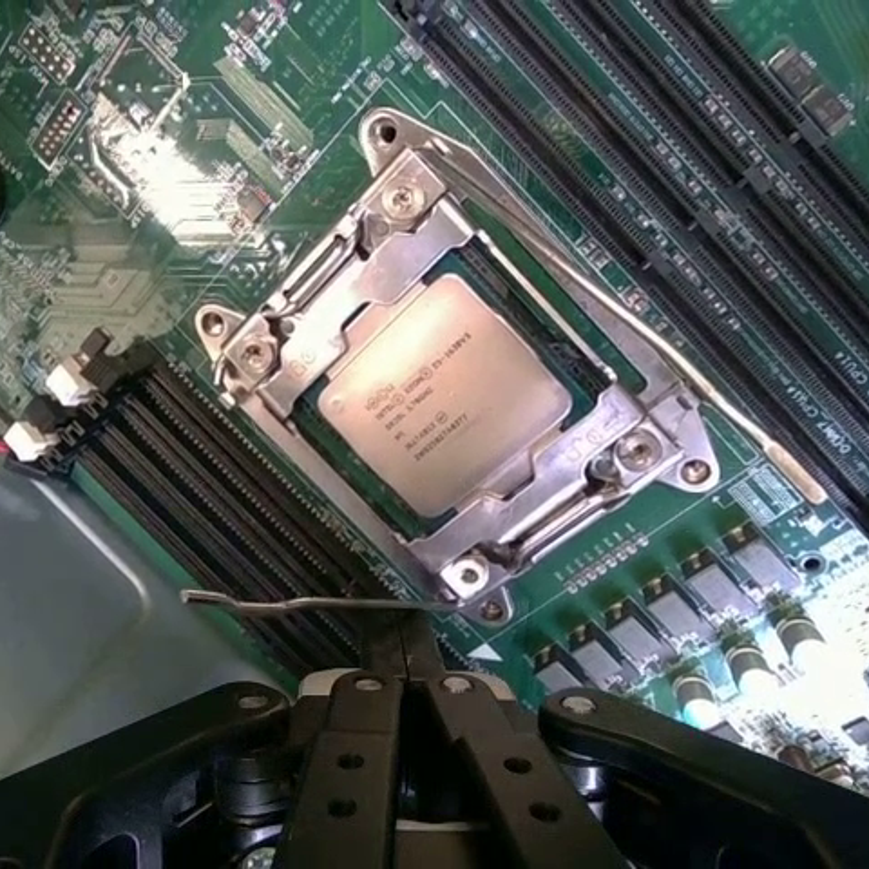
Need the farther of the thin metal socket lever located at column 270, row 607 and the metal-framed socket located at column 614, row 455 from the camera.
My answer is the thin metal socket lever.
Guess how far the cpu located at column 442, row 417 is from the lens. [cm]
15.2 centimetres or so.
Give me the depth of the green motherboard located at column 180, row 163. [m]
Somewhere near 0.156 metres.
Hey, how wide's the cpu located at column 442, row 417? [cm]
I'd estimate 4.3 centimetres.
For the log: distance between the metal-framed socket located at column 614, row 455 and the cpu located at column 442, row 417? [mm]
Looks like 36 millimetres.
